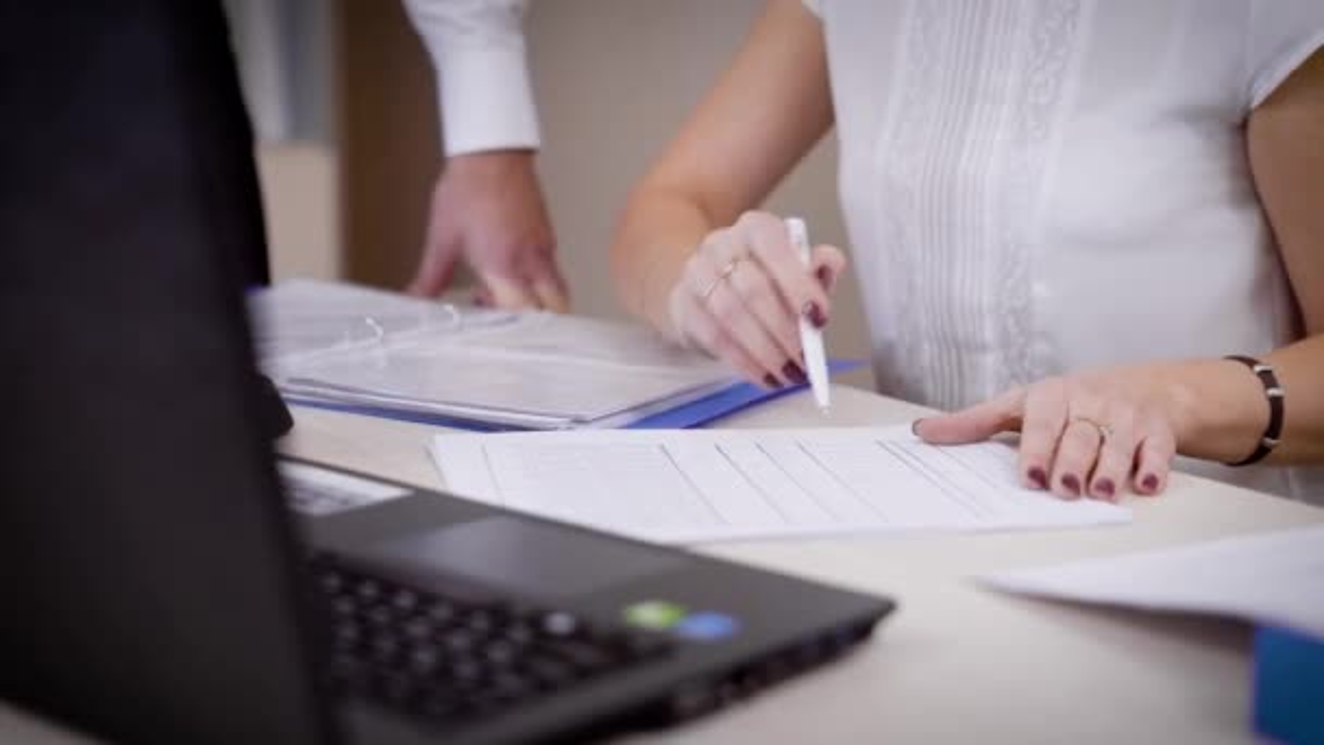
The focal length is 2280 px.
estimated depth of the laptop keyboard: 726 mm
estimated depth of the document folder at (482, 362): 1231 mm
estimated depth of the blue binder at (652, 421): 1105 mm
estimated depth of the printed document at (754, 480): 981 mm
estimated depth of the white pen at (808, 327): 1122 mm
estimated depth of point (16, 406): 682 mm
